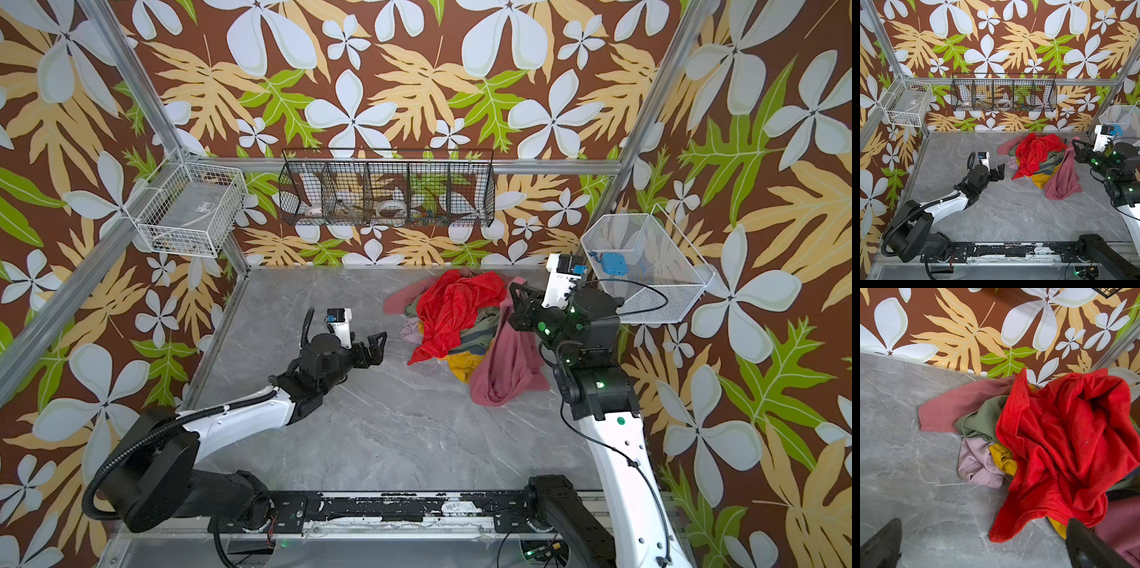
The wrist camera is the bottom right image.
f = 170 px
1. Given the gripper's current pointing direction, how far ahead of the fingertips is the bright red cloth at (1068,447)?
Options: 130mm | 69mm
130mm
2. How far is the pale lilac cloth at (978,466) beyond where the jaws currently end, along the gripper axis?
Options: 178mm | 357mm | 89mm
178mm
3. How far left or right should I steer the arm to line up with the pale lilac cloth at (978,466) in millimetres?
7mm left
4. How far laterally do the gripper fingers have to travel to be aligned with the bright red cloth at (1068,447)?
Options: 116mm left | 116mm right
116mm right
